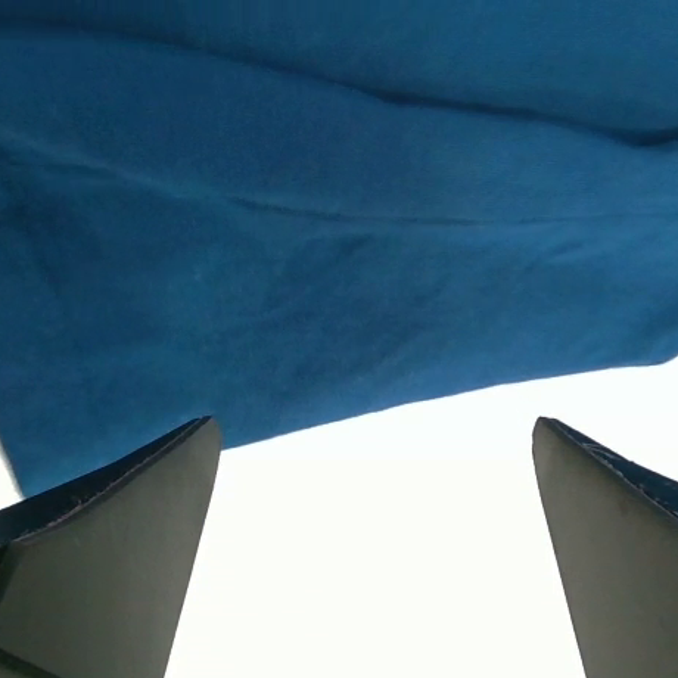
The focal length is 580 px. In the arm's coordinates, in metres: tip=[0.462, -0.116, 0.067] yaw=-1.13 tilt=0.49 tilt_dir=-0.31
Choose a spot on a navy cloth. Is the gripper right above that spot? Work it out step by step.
Navy cloth: pixel (279, 217)
Spot straight below the gripper: (300, 340)
Gap right in the picture ≈ -0.004 m
Gap up in the picture ≈ 0.043 m
Picture right, in the arm's axes = (cos(yaw), sin(yaw)) = (cos(-1.13), sin(-1.13)) = (0.427, -0.904)
Picture up, in the arm's axes = (-sin(yaw), cos(yaw)) = (0.904, 0.427)
Move = gap right × picture right + gap up × picture up = -0.004 × (0.427, -0.904) + 0.043 × (0.904, 0.427) = (0.037, 0.022) m
Goal = tip + move = (0.462, -0.116) + (0.037, 0.022) = (0.499, -0.094) m
Distance to move = √(0.037² + 0.022²) = 0.043 m
Lined up (within 0.02 m)? 0.043 ≥ 0.02, so no
